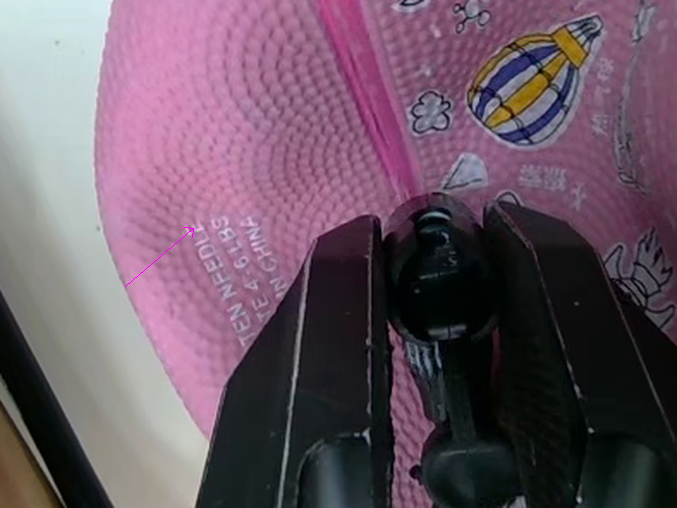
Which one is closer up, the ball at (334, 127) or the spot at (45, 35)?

The ball at (334, 127).

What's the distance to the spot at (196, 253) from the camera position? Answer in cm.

About 11.1 centimeters.

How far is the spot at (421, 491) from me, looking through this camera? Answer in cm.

About 10.8 centimeters.

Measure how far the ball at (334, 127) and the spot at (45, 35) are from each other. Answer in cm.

About 6.9 centimeters.

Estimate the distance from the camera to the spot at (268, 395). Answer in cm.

About 6.7 centimeters.

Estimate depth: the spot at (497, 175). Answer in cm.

About 10.4 centimeters.

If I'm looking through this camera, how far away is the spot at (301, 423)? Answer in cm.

About 6.4 centimeters.

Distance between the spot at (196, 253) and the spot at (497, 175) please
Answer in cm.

About 5.0 centimeters.

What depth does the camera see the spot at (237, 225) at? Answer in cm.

About 10.7 centimeters.

